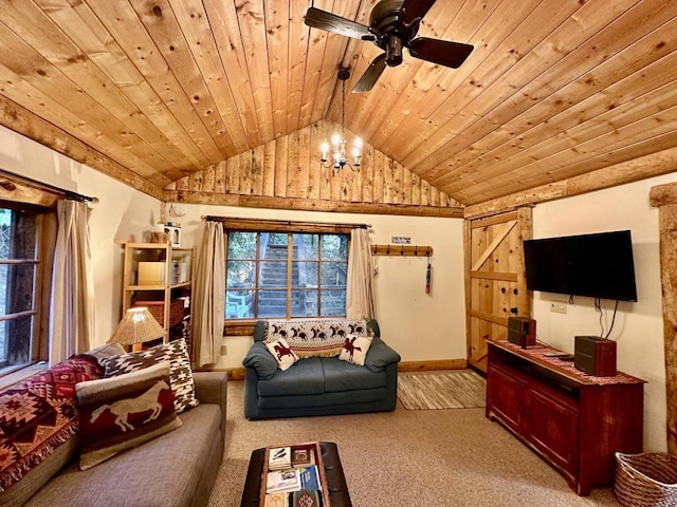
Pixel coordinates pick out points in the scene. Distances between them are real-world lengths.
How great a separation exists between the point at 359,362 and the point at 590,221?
2.66 metres

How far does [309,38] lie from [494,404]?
12.2 feet

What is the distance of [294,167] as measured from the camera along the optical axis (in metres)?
4.12

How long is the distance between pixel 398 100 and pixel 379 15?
1.75m

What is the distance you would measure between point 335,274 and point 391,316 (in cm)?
103

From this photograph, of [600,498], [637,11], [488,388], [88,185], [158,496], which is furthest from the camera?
[488,388]

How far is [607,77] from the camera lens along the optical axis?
1907mm

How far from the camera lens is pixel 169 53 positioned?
186cm

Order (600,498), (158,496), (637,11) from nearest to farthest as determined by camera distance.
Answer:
(158,496) → (637,11) → (600,498)

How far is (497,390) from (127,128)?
4.05 metres

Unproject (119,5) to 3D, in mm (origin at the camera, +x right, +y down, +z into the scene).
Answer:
(-1076, -1216, 1464)

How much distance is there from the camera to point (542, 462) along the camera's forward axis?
2.39 meters

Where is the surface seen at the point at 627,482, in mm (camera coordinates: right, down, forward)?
(1880, 1488, 1940)

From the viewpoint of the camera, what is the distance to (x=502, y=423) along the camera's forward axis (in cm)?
287

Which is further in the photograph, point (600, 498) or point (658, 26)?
point (600, 498)

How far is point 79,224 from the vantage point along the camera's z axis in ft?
7.26

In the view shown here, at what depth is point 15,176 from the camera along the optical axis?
1.81 metres

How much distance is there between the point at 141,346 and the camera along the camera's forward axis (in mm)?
2887

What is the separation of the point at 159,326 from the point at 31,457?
3.64 feet

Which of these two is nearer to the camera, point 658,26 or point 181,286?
point 658,26

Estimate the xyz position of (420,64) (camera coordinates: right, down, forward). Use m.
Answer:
(0.69, -1.58, 2.50)

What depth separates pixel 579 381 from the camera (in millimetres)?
2117

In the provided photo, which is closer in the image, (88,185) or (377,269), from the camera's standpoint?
(88,185)
